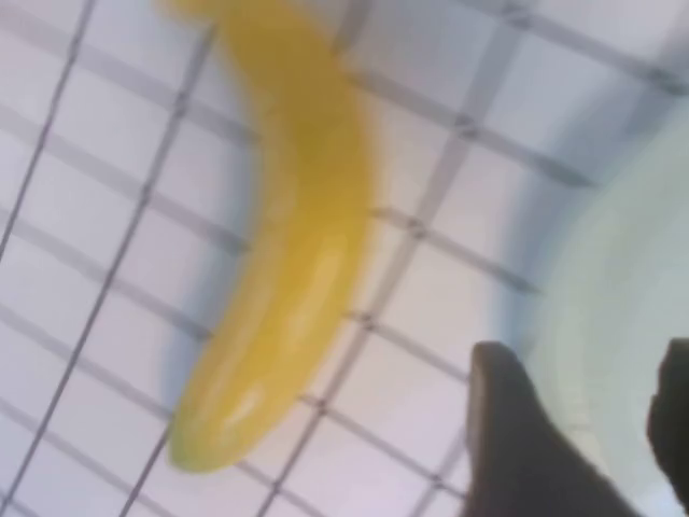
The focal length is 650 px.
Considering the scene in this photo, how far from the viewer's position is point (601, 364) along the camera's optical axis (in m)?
0.222

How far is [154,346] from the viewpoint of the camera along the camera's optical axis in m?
0.268

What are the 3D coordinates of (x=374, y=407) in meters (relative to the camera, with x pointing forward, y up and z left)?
(0.247, -0.051, -0.012)

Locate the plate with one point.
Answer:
[614, 291]

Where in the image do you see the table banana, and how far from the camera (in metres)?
(290,248), 0.208 metres

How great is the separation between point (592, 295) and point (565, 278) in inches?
0.41

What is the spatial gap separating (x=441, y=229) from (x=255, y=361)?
8.0cm

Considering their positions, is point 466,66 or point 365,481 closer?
point 466,66

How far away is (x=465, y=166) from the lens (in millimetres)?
228

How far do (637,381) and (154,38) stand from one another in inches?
8.47

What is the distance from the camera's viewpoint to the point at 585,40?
21.4cm

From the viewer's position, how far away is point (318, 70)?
0.216m

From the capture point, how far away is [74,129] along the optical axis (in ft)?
0.872

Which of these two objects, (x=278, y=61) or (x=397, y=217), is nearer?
(x=278, y=61)

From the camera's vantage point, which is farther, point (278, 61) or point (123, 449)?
point (123, 449)

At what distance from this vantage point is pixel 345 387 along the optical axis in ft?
0.816

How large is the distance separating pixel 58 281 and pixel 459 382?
17.0 cm

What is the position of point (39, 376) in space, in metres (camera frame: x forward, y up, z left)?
(0.285, -0.045, 0.131)

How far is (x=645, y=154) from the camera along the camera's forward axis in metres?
0.211
